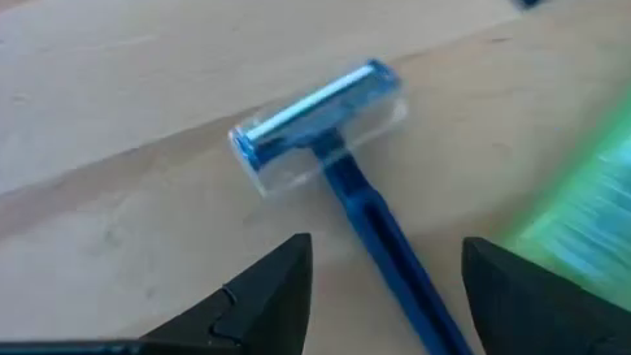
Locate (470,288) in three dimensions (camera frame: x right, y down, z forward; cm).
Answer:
(3.7, 2.7, 9.8)

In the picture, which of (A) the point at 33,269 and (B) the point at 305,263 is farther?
(A) the point at 33,269

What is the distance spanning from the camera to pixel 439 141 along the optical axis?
4.61 inches

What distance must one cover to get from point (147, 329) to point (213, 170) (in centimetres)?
5.3

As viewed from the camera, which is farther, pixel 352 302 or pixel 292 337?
pixel 352 302

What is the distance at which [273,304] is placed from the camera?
0.07 m

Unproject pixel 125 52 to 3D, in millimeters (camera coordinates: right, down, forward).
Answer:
(-51, -34, 118)

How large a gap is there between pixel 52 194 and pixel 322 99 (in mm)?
82

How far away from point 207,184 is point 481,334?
0.268 feet

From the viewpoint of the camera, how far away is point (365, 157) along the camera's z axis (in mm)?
119

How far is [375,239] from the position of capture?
4.62 inches

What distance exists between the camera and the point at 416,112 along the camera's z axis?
0.381 ft

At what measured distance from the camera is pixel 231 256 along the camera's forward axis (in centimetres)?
12.5

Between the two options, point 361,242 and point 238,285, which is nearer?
point 238,285

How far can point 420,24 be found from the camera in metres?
0.11

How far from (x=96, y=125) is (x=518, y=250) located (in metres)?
0.12

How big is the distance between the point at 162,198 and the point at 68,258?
1.33 inches

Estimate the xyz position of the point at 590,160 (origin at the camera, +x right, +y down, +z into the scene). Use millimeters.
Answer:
(77, -5, 111)

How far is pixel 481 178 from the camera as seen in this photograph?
11.8cm

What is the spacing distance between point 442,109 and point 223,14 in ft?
0.21

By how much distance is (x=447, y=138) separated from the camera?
0.383 ft
